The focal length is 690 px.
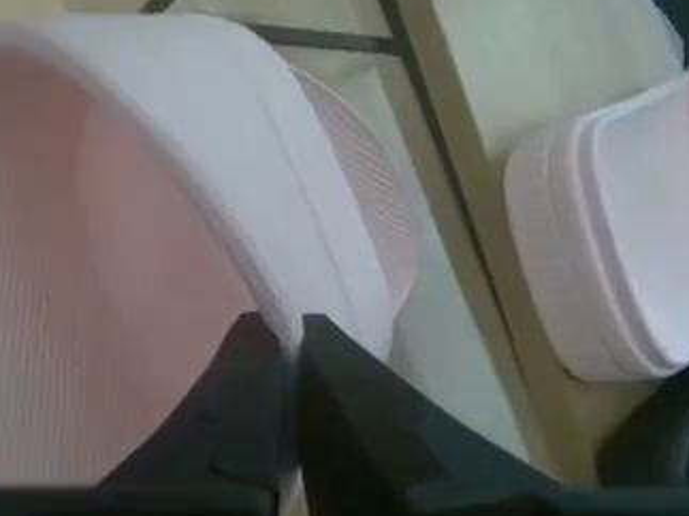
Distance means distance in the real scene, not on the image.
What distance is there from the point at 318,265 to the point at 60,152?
2.45 inches

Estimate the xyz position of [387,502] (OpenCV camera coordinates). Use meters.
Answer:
(0.004, 0.023, 0.066)

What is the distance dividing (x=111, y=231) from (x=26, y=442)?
0.048 metres

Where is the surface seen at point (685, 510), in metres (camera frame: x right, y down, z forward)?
(0.018, 0.013, 0.040)

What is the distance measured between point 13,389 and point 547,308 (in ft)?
0.468

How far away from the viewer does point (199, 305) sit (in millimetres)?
142

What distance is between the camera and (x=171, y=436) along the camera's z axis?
0.218 feet

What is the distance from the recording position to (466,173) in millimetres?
223

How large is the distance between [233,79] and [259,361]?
61 millimetres

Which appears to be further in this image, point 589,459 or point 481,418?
point 481,418

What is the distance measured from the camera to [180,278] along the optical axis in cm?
14.3

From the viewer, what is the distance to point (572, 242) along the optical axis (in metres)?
0.198

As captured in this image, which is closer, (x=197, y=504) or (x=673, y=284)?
(x=197, y=504)

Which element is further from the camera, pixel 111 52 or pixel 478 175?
pixel 478 175

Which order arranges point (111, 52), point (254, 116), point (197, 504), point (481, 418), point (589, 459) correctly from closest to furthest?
point (197, 504)
point (111, 52)
point (254, 116)
point (589, 459)
point (481, 418)

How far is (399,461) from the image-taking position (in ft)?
0.219

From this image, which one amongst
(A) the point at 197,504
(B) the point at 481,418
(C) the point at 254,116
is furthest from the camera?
(B) the point at 481,418

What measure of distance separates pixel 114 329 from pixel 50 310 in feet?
0.047

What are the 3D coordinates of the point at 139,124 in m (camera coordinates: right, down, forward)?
(-0.032, -0.021, 0.105)

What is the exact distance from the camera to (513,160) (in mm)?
220

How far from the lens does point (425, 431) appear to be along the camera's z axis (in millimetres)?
72

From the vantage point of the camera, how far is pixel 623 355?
0.199 m

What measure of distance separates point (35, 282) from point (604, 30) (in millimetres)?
271
